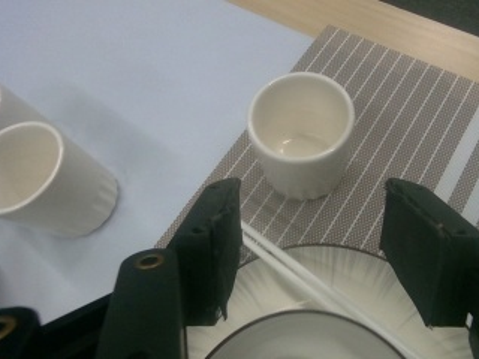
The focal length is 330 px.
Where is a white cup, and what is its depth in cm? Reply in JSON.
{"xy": [54, 180], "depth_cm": 19.2}
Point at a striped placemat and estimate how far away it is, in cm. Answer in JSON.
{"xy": [449, 135], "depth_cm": 25.1}
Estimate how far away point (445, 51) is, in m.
0.30
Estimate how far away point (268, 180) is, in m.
0.24
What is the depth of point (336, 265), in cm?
20.1
